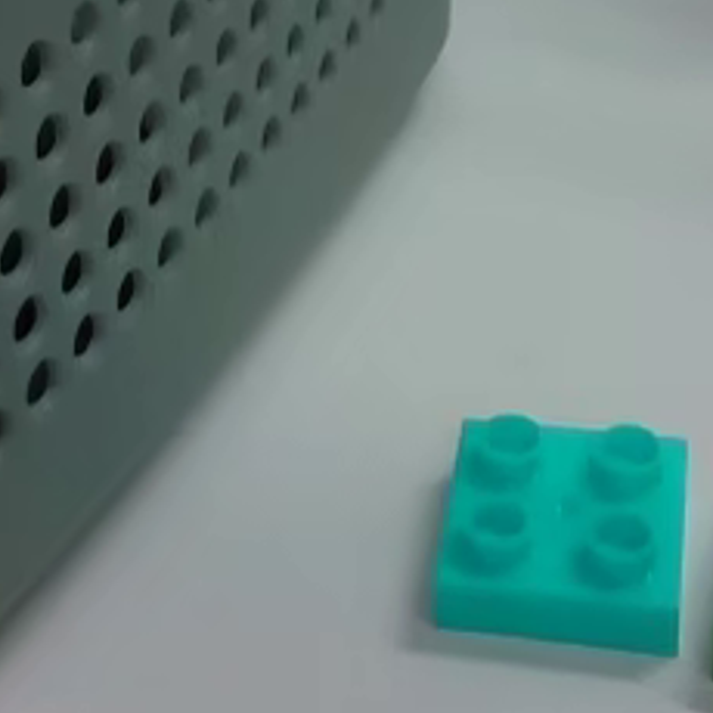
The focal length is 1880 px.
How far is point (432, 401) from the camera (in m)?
0.287
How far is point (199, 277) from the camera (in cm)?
26.8
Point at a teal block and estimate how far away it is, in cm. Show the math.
Pixel: (565, 528)
Edge pixels: (443, 523), (683, 548)
Span in pixels = √((683 - 443)² + (548 - 523)²) = 241 px
True span ≈ 3.1 cm
Depth = focal length · true span / span in pixels = 1880 · 3.1 / 241 = 24.2 cm
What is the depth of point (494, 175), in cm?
33.4
